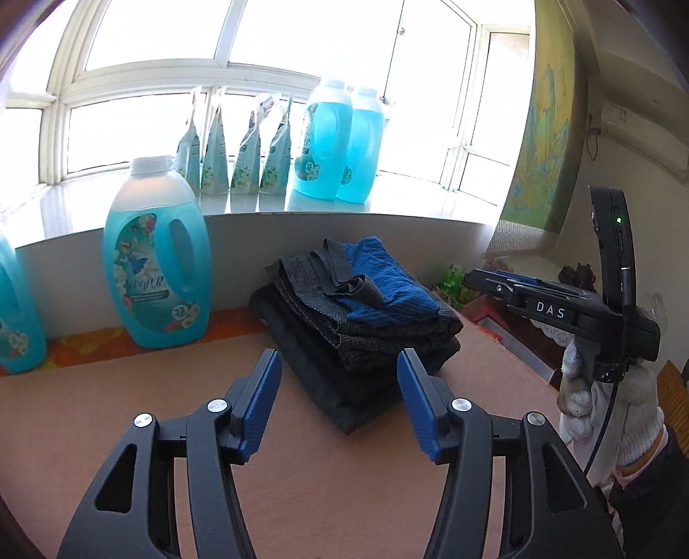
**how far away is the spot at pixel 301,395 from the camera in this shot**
The spot at pixel 301,395 is at a depth of 32.9 cm.

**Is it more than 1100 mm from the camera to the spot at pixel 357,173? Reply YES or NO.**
NO

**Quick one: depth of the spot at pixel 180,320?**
From the viewpoint of this photo, the spot at pixel 180,320 is 34.1 cm away.

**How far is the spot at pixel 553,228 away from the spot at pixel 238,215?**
From the spot at pixel 553,228 to the spot at pixel 238,215 it is 189.2 cm.

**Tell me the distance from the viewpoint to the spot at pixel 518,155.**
The depth of the spot at pixel 518,155 is 64.6 cm.

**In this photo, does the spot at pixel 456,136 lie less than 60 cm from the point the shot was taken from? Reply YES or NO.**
NO

